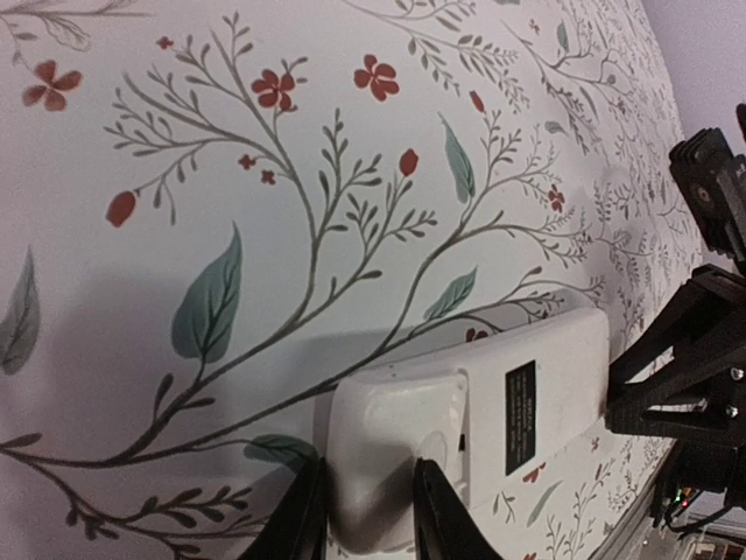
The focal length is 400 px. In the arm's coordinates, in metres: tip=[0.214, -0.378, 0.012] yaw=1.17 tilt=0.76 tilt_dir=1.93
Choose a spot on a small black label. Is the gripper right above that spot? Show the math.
Small black label: at (521, 379)
Spot straight below the gripper: (370, 479)
Gap right in the image: about 0.053 m
Gap up in the image: about 0.020 m
Image right, in the arm's axes = (cos(yaw), sin(yaw)) = (cos(1.17), sin(1.17)) = (0.390, 0.921)
Image up, in the arm's axes = (-sin(yaw), cos(yaw)) = (-0.921, 0.390)
Move = gap right * image right + gap up * image up = 0.053 * (0.390, 0.921) + 0.020 * (-0.921, 0.390) = (0.002, 0.057) m
Goal = tip + move = (0.214, -0.378) + (0.002, 0.057) = (0.216, -0.321) m
Length of the move = sqrt(0.002^2 + 0.057^2) = 0.057 m
Lined up (within 0.02 m)? 0.057 >= 0.02, so no
